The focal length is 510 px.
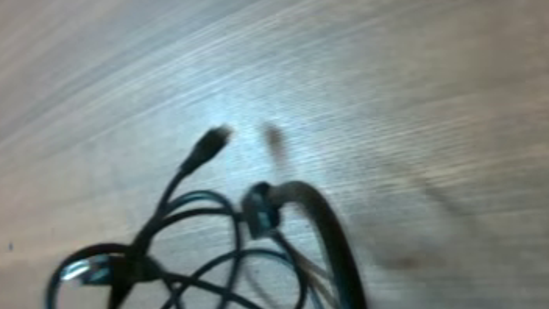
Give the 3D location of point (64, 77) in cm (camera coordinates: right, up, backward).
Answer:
(-19.8, 7.2, -50.8)

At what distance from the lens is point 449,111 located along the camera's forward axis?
29.7 centimetres

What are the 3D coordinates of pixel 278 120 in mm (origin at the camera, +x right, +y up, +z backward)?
(4, 24, -368)

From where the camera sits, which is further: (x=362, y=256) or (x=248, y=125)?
(x=248, y=125)

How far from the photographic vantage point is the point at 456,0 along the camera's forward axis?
0.961 feet

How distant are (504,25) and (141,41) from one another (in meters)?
0.293

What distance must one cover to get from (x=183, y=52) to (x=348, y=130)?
0.524ft

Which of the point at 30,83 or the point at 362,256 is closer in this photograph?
the point at 362,256

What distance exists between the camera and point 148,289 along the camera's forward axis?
459mm

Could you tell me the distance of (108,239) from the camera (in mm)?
484

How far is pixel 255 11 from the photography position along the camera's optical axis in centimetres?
37.6

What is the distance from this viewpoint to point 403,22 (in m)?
0.312

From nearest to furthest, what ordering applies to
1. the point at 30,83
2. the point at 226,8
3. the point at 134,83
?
the point at 226,8 → the point at 134,83 → the point at 30,83

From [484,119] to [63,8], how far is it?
15.79 inches

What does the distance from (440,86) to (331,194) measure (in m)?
0.102

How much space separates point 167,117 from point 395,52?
20.3 cm

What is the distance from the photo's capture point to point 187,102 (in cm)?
41.8

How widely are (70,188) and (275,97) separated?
0.840 feet

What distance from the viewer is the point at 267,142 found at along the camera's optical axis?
0.375m

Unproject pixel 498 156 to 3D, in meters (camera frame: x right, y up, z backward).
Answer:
(0.129, -0.001, -0.282)

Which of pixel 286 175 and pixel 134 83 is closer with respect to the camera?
pixel 286 175

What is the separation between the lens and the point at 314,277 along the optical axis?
0.355m

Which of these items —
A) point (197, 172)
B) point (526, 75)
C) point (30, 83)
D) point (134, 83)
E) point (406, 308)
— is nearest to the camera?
point (526, 75)
